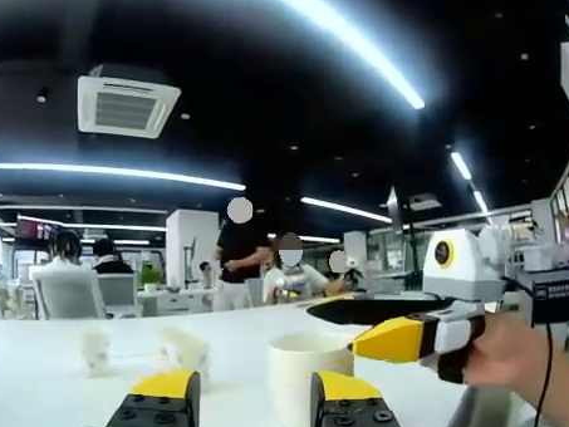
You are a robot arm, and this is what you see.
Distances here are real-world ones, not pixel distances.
The segment joining the point at (166, 293) and the point at (456, 220) has a length of 5.82 m.
Between the point at (384, 142) and the point at (445, 118), the one closer to the camera is the point at (445, 118).
The picture puts the point at (456, 220) at a depth of 5.12 m.
Of the two, the point at (147, 155) and the point at (166, 293), the farther is the point at (147, 155).
From the viewpoint of this photo, the point at (309, 74) is 2.24 m away.
Between the point at (147, 155) and the point at (384, 142), the distance is 3.21 m.
The point at (460, 104) has a depth from the camera of 2.45 m.
